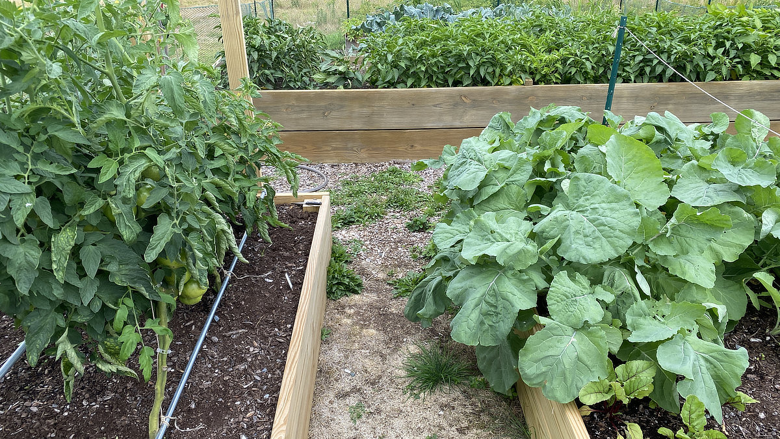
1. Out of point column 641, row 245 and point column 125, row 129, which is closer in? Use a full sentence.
Comparing point column 641, row 245 and point column 125, row 129, the smaller distance from the camera belongs to point column 125, row 129.
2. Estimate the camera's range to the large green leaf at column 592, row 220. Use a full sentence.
By my estimate, the large green leaf at column 592, row 220 is 5.1 ft from the camera.
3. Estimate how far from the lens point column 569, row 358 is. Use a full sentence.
The distance between the lens and point column 569, row 358 is 4.8 ft.
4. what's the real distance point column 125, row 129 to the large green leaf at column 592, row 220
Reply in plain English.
Straight-line distance, point column 125, row 129 to the large green leaf at column 592, row 220: 3.8 ft.
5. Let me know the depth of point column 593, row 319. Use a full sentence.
The camera is separated from point column 593, row 319 by 4.8 ft.
